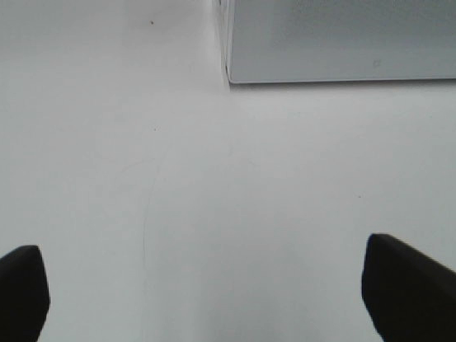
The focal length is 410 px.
| fingertips → the microwave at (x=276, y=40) | 39.1 cm |
